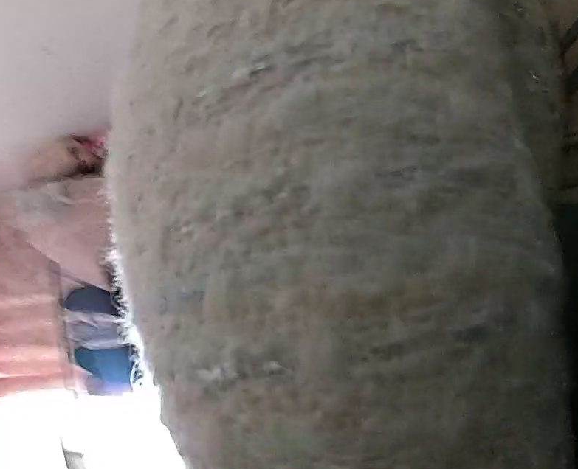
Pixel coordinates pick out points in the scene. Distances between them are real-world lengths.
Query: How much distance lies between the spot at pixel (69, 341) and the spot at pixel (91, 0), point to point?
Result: 1.47 m
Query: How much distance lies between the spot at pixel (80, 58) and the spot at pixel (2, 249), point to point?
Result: 1.55 m
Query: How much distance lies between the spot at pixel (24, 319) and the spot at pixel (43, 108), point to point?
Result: 1.37 m
